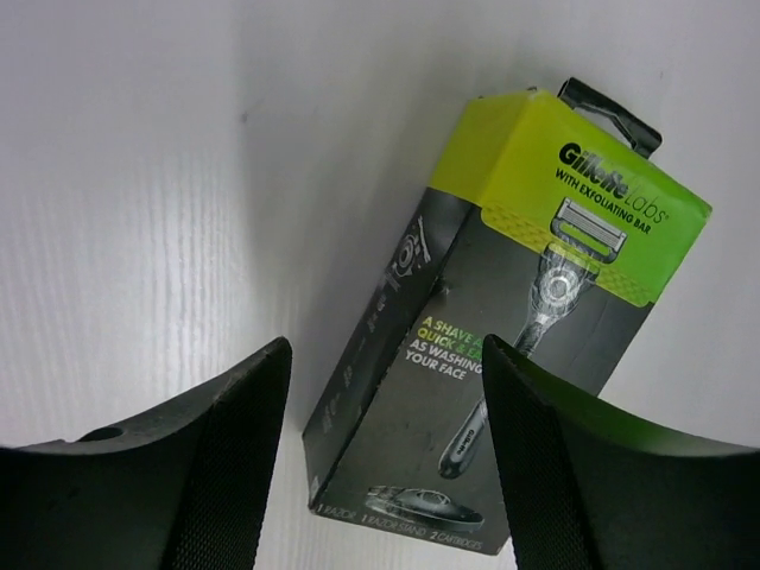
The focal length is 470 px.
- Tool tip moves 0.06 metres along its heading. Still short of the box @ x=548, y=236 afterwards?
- No
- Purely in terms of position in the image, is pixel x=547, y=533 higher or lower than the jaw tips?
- Lower
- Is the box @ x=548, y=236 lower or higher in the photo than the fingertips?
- Higher
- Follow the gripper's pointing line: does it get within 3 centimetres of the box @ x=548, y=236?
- No
